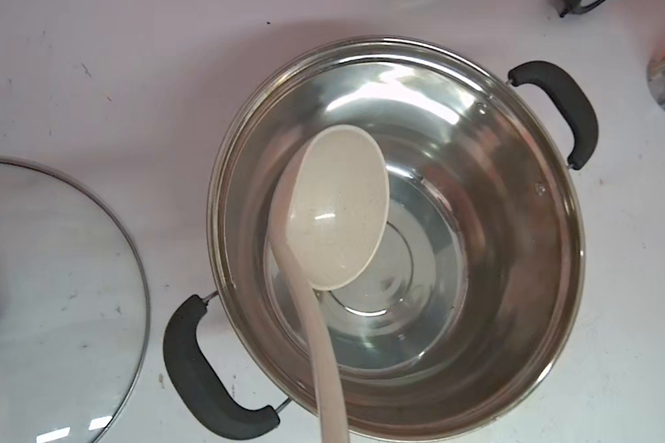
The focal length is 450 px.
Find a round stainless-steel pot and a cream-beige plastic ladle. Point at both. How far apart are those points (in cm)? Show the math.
Round stainless-steel pot: pixel (564, 272), depth ≈ 32.7 cm
Cream-beige plastic ladle: pixel (334, 216), depth ≈ 25.9 cm
Gap in the image plane ≈ 16.8 cm
Depth gap = 32.7 − 25.9 = 6.8 cm
Distance = √(gap in the image plane² + depth gap²) = √(16.8² + 6.8²) = 18.1 cm
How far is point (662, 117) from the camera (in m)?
0.513
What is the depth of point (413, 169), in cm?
41.3
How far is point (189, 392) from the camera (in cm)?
24.2
